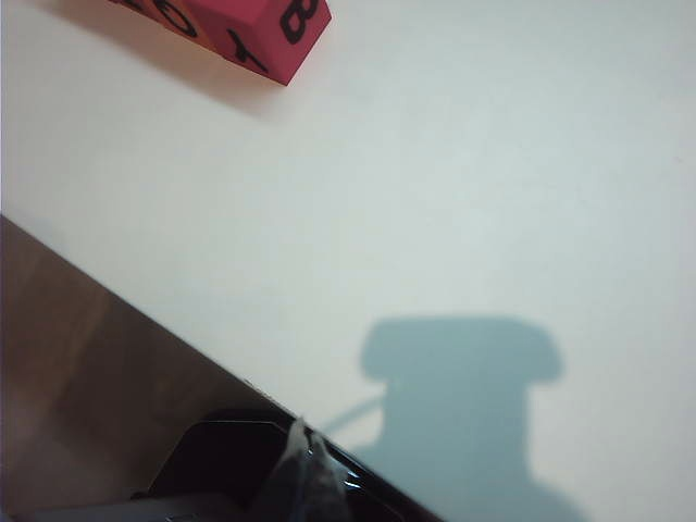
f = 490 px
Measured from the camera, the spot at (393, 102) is 27.0 cm away.
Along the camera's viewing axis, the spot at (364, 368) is 23.5 cm out.
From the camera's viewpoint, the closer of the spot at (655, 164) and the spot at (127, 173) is the spot at (655, 164).
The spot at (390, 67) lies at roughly 27.7 cm from the camera.
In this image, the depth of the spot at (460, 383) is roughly 22.3 cm.
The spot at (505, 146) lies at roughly 24.9 cm from the camera.
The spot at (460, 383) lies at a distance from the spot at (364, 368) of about 4.5 cm.
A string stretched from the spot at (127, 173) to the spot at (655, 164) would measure 28.3 cm.
